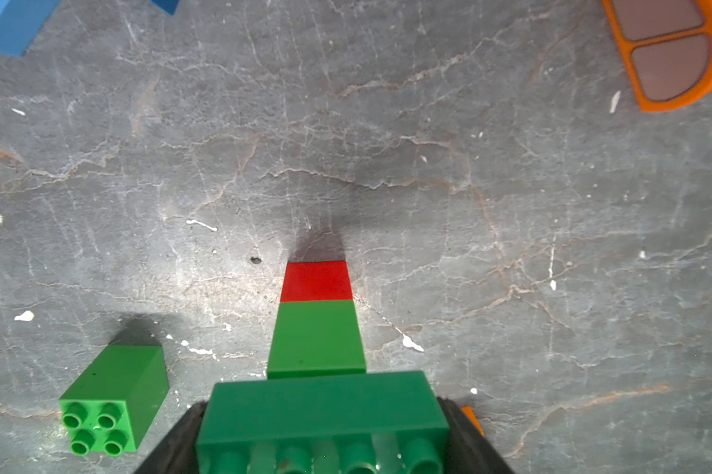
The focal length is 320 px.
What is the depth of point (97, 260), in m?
0.167
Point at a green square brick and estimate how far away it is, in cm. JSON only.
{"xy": [316, 337], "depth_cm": 11.4}
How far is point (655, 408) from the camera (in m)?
0.210
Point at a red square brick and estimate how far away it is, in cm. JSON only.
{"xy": [316, 280], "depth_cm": 15.2}
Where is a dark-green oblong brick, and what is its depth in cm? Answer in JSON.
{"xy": [322, 407], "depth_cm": 8.3}
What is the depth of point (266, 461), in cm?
7.6
